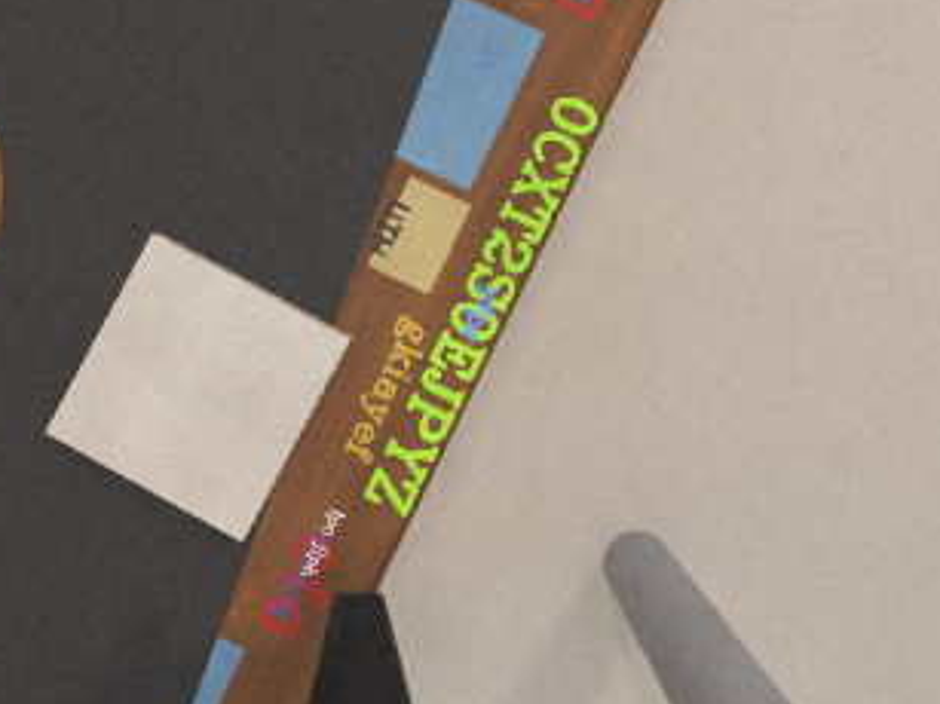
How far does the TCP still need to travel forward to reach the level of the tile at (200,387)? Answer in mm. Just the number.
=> 146
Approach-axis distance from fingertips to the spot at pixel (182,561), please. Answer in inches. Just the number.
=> 6
